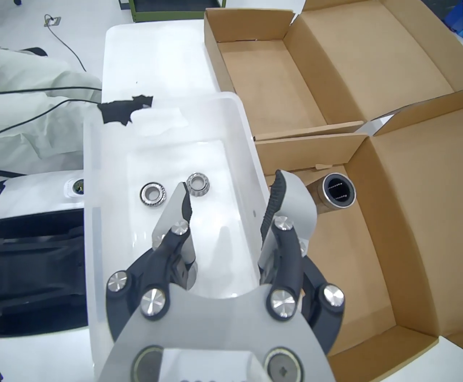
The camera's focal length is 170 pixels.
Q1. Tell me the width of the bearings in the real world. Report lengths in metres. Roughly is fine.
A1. 0.04

